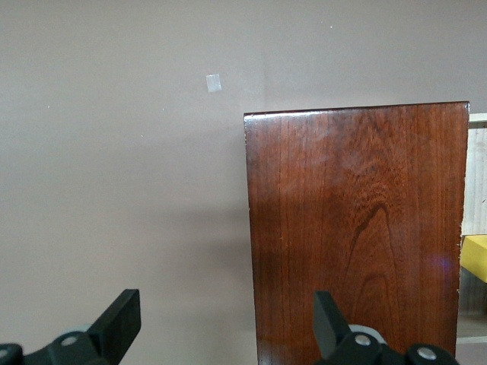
Looking at this frame, how far are the fingertips from the yellow block? Answer: 41.9 cm.
